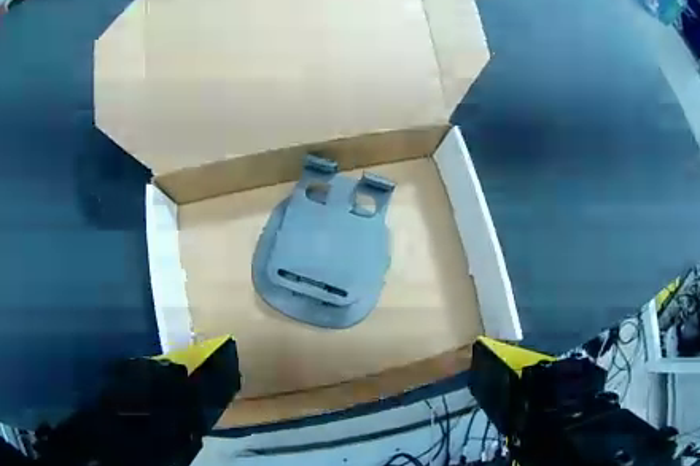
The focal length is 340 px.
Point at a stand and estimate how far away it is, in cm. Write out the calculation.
Pixel: (322, 263)
Endpoints: (302, 322), (347, 176)
Apparent span = sqrt((347 - 302)^2 + (322 - 176)^2) = 153 px
True span: about 9.3 cm
Distance from the camera = focal length * true span / apparent span = 340 * 9.3 / 153 = 20.7 cm
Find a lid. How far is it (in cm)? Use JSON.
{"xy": [291, 42], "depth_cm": 18.8}
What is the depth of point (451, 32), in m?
0.190
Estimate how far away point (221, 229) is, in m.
0.208
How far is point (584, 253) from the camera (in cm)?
23.0
